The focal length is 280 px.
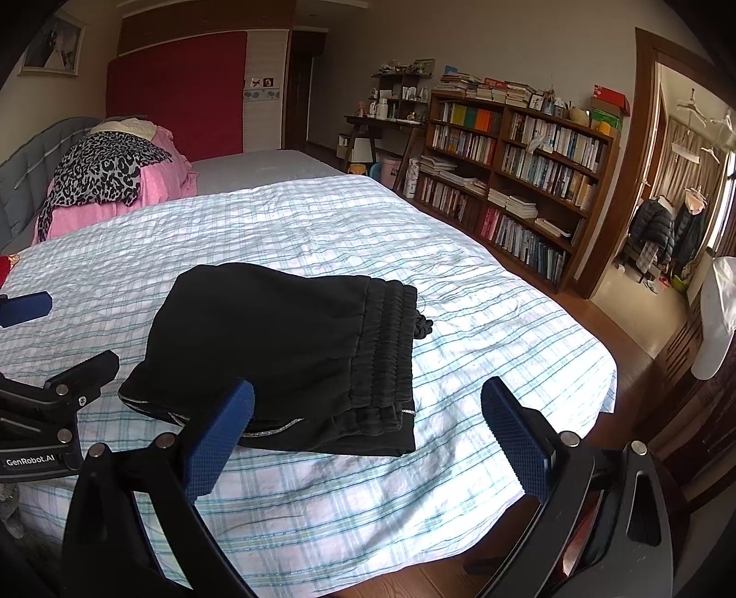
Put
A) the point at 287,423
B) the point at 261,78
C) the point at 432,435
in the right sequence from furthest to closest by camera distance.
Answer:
1. the point at 261,78
2. the point at 432,435
3. the point at 287,423

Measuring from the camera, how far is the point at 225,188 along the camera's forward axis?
140.9cm

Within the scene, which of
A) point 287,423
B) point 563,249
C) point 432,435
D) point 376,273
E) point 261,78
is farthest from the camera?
point 261,78

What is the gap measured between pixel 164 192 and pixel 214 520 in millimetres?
1243

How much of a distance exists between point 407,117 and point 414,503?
3212mm

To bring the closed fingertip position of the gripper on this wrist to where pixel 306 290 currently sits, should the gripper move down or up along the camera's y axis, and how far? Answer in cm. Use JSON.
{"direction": "up", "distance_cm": 4.8}

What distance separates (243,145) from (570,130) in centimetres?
359.0

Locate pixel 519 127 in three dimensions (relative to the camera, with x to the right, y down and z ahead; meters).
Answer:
(1.093, -1.234, 1.508)

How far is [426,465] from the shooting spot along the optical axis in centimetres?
21.0

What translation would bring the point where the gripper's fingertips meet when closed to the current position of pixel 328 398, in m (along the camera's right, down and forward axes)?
(-0.030, 0.038, 0.077)

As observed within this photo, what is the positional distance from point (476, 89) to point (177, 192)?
7.155ft

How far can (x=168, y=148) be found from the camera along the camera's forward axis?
1.473 m

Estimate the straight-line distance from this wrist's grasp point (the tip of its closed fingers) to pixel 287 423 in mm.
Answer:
112

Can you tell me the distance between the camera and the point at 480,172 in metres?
2.017

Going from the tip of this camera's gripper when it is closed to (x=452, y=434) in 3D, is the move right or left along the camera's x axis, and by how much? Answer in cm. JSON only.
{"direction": "right", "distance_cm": 7.9}

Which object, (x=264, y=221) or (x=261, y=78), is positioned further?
(x=261, y=78)

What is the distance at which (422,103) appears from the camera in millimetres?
2394

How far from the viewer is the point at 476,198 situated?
2052mm

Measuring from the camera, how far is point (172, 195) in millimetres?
1015

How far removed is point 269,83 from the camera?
9.336ft

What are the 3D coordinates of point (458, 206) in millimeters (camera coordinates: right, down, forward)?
(797, -810, 2247)

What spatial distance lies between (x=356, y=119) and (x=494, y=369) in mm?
3408

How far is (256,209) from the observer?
642 millimetres

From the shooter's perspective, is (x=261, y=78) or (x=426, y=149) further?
(x=261, y=78)

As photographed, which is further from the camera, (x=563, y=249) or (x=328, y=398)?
(x=563, y=249)

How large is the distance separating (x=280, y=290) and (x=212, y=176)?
1864mm

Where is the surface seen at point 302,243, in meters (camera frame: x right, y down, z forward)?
(-0.119, -0.110, 0.521)
